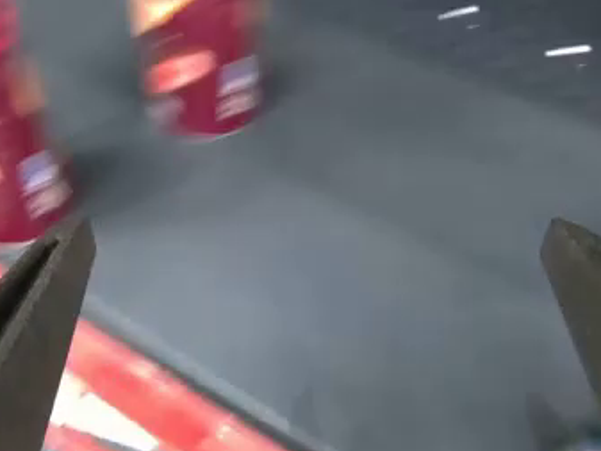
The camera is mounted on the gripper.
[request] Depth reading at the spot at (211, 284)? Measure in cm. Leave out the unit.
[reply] 30
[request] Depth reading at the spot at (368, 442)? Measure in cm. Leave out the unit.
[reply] 25
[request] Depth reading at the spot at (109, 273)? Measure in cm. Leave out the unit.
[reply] 29
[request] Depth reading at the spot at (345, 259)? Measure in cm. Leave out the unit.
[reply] 31
